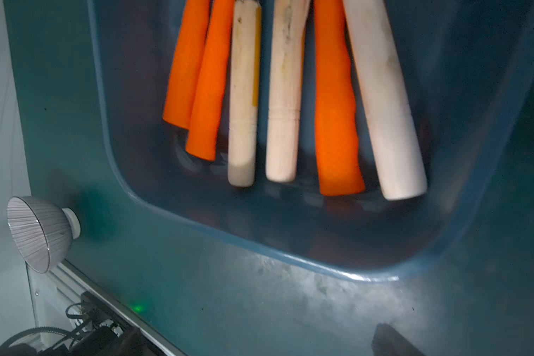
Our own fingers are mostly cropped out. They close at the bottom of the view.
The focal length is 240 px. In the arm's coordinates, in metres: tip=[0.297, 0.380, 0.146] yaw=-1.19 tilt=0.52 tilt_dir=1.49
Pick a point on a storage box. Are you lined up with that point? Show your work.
Storage box: at (275, 250)
Spot straight below the gripper: (319, 238)
Error right in the image ≈ -0.012 m
Error up in the image ≈ 0.013 m, after correcting for the viewing angle (in raw pixels, the point is below the landing spot)
Image right, in the arm's axes = (cos(yaw), sin(yaw)) = (cos(-1.19), sin(-1.19)) = (0.372, -0.928)
Image up, in the arm's axes = (-sin(yaw), cos(yaw)) = (0.928, 0.372)
Move = error right × image right + error up × image up = -0.012 × (0.372, -0.928) + 0.013 × (0.928, 0.372) = (0.008, 0.016) m
New position = tip + move = (0.297, 0.380) + (0.008, 0.016) = (0.305, 0.396) m
Length of the move = √(0.008² + 0.016²) = 0.018 m
Lined up (within 0.02 m)? 0.018 < 0.02, so yes
